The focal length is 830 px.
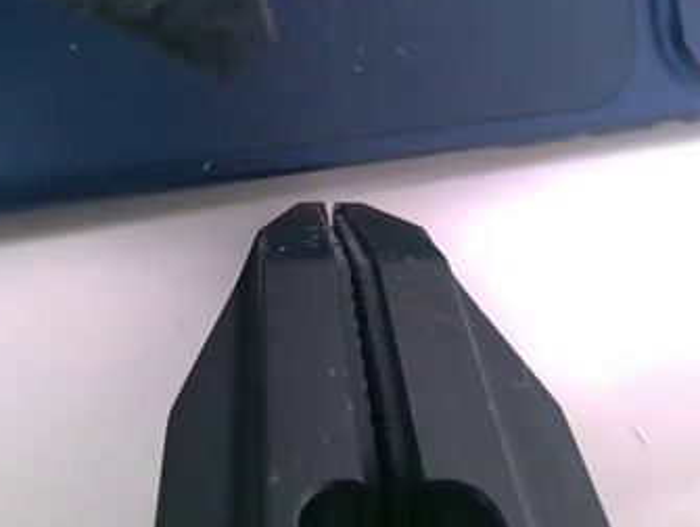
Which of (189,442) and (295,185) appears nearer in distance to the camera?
(189,442)

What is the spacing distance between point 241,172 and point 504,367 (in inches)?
1.80

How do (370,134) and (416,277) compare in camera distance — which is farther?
(370,134)

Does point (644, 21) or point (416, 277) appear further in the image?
point (644, 21)

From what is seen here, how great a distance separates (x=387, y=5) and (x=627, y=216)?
56 millimetres

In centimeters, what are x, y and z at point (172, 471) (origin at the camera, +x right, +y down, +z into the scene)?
(-1.3, 1.5, 6.1)

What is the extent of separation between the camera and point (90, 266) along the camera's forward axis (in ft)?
0.328

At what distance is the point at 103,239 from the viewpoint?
0.100 metres

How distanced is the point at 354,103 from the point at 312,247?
0.116 feet

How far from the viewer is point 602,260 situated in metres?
0.137

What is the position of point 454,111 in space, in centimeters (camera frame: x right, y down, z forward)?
(1.5, -2.1, 11.7)

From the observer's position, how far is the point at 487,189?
126 millimetres

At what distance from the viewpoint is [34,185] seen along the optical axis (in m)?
0.093

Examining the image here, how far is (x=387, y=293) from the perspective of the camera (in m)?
0.073

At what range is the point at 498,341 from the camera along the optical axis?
73 mm

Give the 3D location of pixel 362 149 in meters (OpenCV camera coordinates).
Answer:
(0.002, -0.015, 0.110)

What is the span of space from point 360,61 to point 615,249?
5.6cm

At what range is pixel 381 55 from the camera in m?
0.110

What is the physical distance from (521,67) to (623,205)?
0.032 metres

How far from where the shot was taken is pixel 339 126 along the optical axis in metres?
0.108

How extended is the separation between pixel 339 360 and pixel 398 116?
0.174 ft
